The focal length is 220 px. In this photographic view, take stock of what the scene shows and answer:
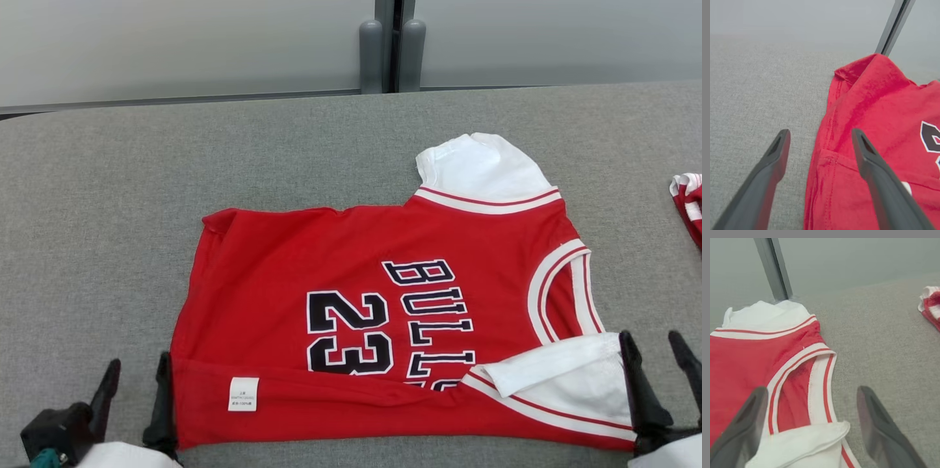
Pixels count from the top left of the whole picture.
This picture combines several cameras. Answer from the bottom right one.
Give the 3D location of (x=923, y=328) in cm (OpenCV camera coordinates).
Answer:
(11.2, -2.8, 26.7)

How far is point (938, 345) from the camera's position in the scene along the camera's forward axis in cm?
23.9

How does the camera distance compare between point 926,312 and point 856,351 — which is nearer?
point 856,351

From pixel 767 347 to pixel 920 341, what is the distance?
0.578 ft

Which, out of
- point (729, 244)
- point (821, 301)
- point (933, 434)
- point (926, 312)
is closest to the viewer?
point (933, 434)

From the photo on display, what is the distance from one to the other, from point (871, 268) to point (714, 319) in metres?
0.511

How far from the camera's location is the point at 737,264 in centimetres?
69.1

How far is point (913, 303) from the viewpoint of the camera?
32.2 cm

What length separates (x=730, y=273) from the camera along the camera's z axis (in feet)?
2.321

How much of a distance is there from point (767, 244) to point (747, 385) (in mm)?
585

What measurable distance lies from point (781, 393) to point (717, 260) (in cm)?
64.8

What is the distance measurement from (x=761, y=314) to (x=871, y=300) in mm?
170

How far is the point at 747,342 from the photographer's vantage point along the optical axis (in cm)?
28.0

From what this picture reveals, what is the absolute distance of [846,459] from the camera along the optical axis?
153 millimetres

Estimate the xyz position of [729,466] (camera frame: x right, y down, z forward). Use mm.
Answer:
(-30, 35, 64)

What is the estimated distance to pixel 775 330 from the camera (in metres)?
0.293

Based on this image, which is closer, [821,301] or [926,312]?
[926,312]

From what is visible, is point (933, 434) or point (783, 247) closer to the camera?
point (933, 434)

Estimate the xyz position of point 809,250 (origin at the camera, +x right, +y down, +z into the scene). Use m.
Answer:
(-0.049, -0.305, 0.676)

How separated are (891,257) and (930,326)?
50.2 cm

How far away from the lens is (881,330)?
276mm

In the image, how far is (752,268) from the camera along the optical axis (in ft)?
2.306

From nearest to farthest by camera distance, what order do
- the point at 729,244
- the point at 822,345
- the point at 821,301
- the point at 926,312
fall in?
1. the point at 822,345
2. the point at 926,312
3. the point at 821,301
4. the point at 729,244
